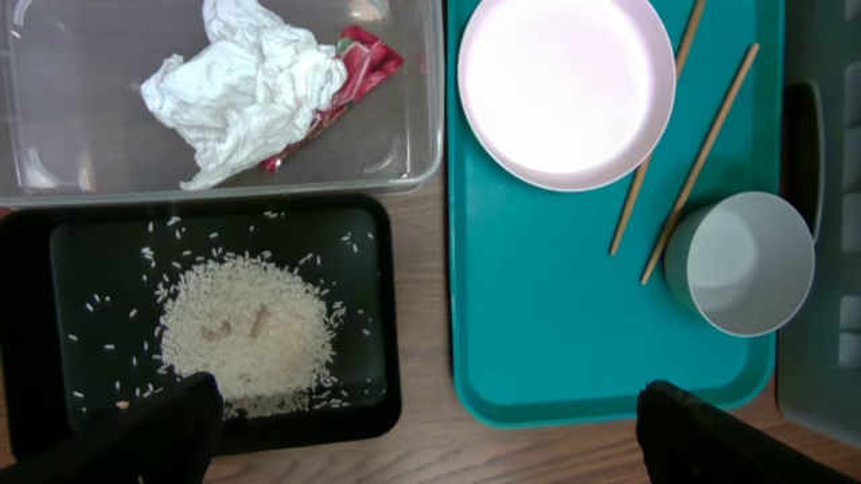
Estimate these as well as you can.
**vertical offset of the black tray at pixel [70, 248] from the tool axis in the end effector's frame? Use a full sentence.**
In the gripper's frame, the vertical correction needed to align with the black tray at pixel [70, 248] is 7.7 cm down.

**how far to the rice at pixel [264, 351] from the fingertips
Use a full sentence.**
The Euclidean distance from the gripper fingertips to the rice at pixel [264, 351] is 29.7 cm.

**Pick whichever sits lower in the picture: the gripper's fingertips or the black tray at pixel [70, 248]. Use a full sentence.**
The gripper's fingertips are lower in the picture.

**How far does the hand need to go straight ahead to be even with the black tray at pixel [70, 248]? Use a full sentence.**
The approach-axis offset between the TCP and the black tray is 22.4 cm.

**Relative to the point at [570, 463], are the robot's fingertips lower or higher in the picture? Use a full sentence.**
In the picture, the robot's fingertips appear higher than the point at [570, 463].

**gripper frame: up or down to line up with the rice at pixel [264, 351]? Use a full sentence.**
In the gripper's own frame, pointing straight at the rice at pixel [264, 351] requires the gripper to move down.

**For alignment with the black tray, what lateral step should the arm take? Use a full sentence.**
The lateral offset of the black tray from the gripper fingertips is 27.6 cm to the left.

